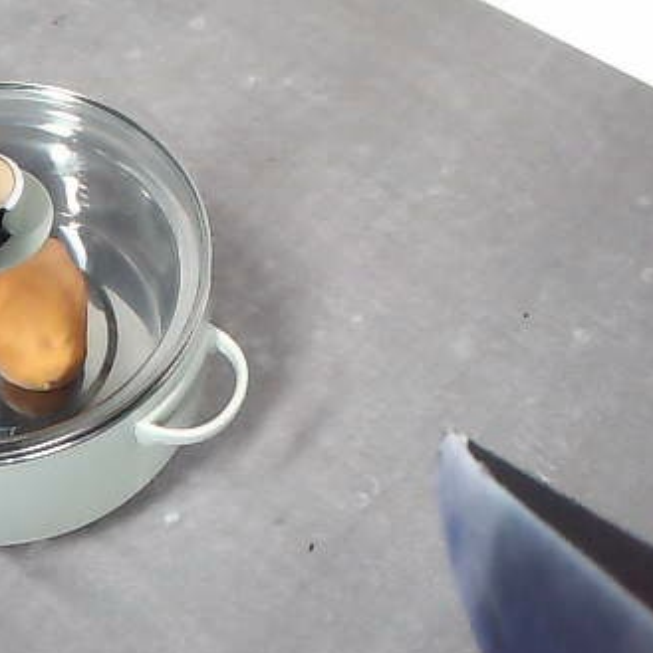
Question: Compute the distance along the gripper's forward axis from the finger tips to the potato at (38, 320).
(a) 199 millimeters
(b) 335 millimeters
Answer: (b)

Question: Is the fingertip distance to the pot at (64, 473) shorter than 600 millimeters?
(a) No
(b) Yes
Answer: (b)

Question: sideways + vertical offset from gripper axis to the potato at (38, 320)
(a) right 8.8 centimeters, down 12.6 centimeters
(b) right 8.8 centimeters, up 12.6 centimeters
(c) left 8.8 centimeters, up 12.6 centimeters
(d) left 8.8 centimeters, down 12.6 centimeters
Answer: (d)

